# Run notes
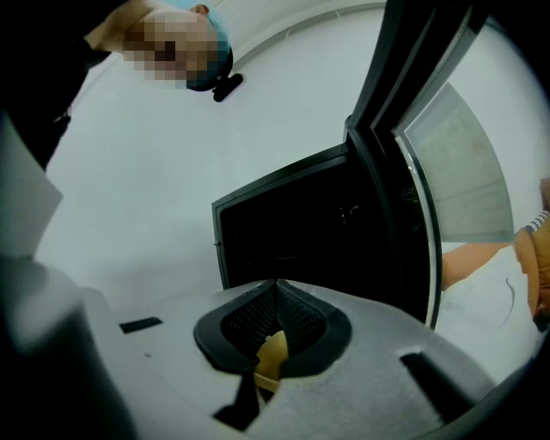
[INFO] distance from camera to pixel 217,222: 252 millimeters
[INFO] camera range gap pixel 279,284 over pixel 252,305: 25 millimeters
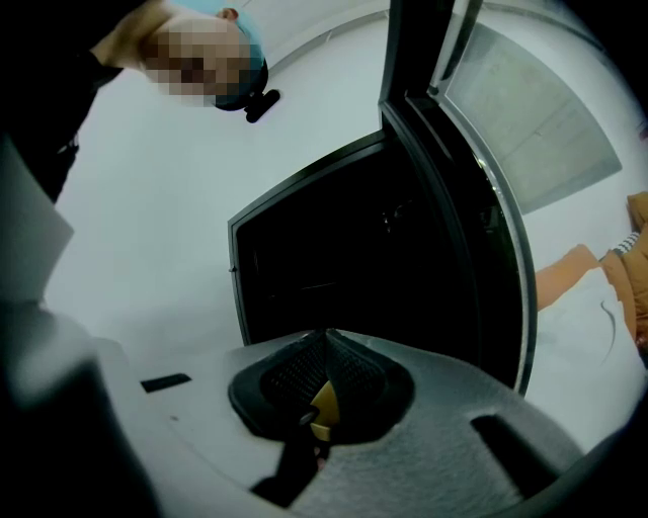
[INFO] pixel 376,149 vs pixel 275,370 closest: Pixel 275,370
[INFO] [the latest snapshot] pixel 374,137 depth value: 127 millimeters
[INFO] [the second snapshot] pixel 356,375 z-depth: 73 millimeters
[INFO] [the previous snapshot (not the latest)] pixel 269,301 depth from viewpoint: 94 millimeters
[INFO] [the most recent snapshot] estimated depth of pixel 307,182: 164 millimeters
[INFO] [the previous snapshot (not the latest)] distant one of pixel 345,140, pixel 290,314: Pixel 345,140
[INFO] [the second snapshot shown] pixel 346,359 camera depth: 80 millimeters
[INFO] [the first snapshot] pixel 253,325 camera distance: 74 millimeters
